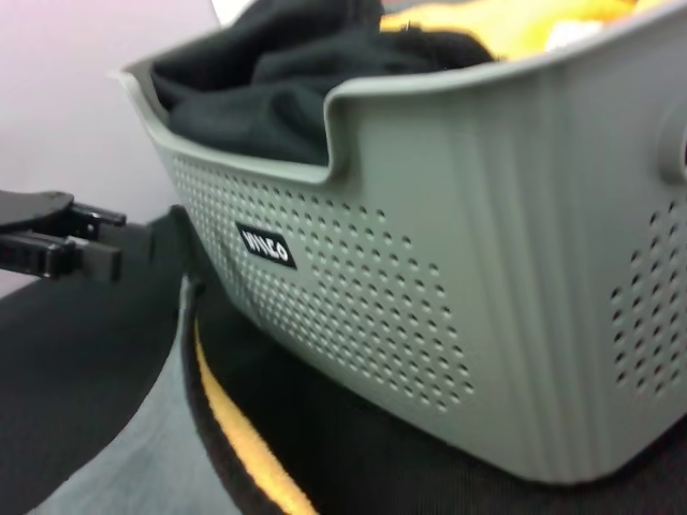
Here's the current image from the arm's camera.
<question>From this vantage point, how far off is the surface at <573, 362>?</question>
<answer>0.240 m.</answer>
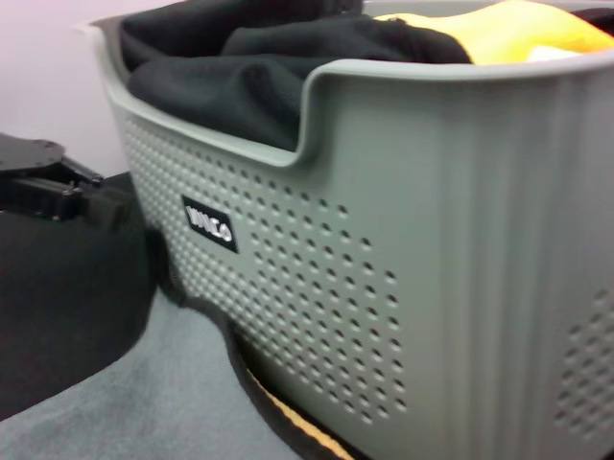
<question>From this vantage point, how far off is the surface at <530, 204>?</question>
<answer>0.164 m.</answer>
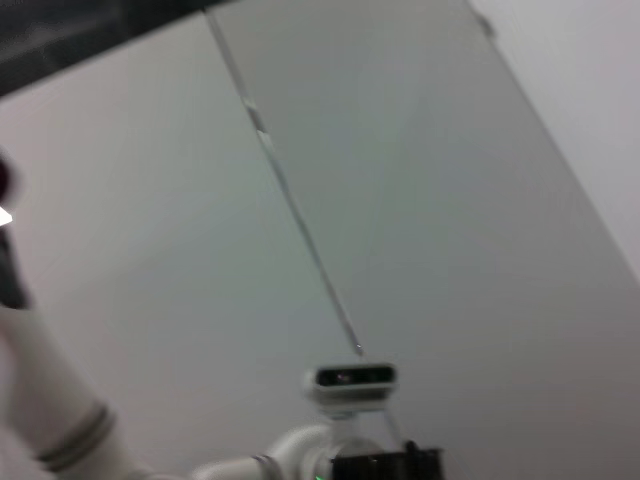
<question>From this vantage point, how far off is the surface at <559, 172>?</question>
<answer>0.908 m.</answer>
